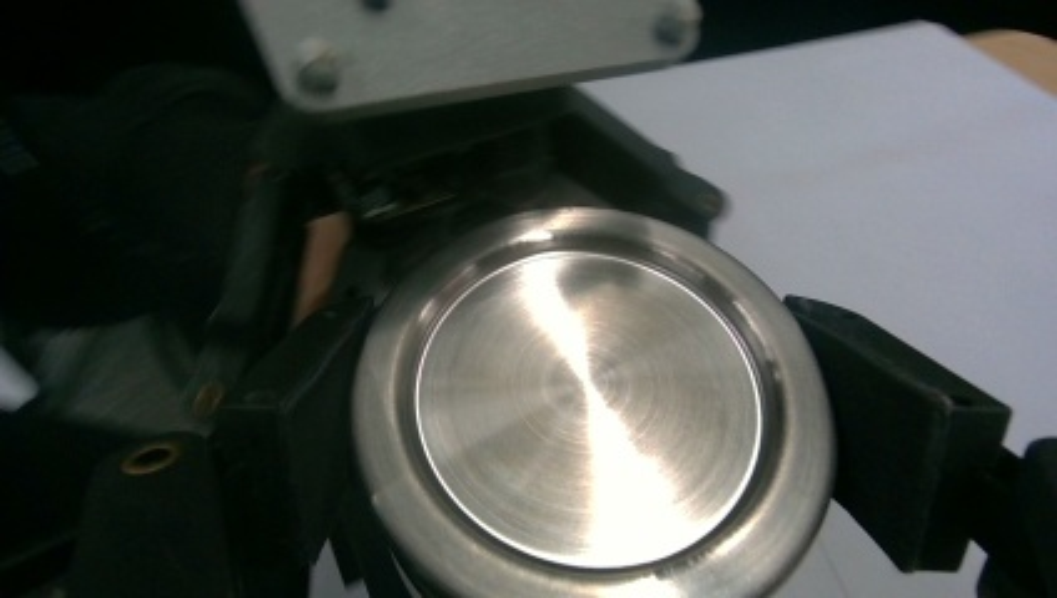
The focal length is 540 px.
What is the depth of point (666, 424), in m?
0.076
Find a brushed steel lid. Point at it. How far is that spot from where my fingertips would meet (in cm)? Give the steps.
Where the fingertips would meet: at (570, 330), depth ≈ 11.2 cm
Brushed steel lid: at (592, 429), depth ≈ 7.6 cm
Forward = object depth - fingertip depth = 7.6 - 11.2 = -3.6 cm
Right of the fingertips ≈ 0.0 cm
Down from the fingertips ≈ 1.2 cm
Total distance = √(forward² + right² + down²) = √((-3.6)² + 0.0² + 1.2²) = 3.8 cm
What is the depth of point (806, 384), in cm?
7.7
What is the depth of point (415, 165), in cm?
11.3
